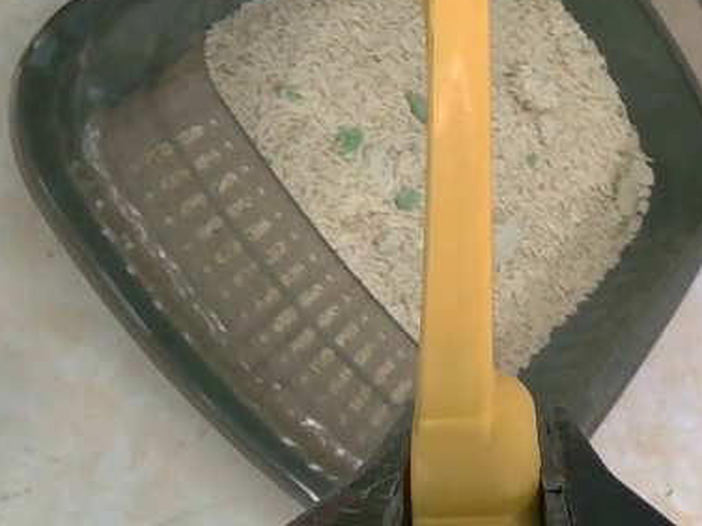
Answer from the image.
Find the real distance, not the image one, between point (129,299) and the handle near (454,191). Write numbers in words. Answer: Twenty centimetres.
Find the real distance, not the image one, between point (230,329) and point (456,416). Write numbers in words. Answer: Nineteen centimetres.
Find the real distance, not the image one, between point (689,84) and point (51,487). Write numbers in words. Answer: Thirty-nine centimetres.
Find the real distance, not the image one, between point (581,118) and point (202,360). Write numbers in words. Answer: Twenty-nine centimetres.
What's the camera depth reading for the handle near (454,191)? Write numbers in words. Answer: Eleven centimetres.
Is it the case that point (202,360) lies farther from the camera than point (581,118)? Answer: No.
